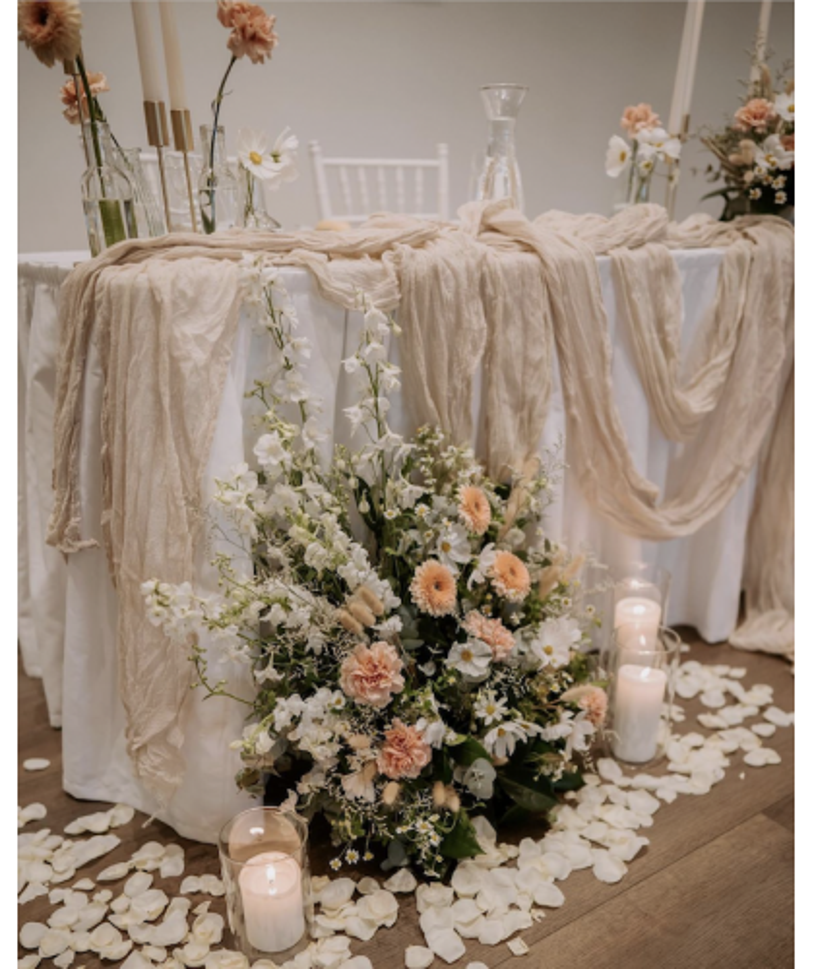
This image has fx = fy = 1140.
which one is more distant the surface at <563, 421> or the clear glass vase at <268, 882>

the surface at <563, 421>

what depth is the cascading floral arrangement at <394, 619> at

4.9 ft

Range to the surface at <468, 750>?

5.1 ft

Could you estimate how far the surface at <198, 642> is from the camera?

4.9 ft

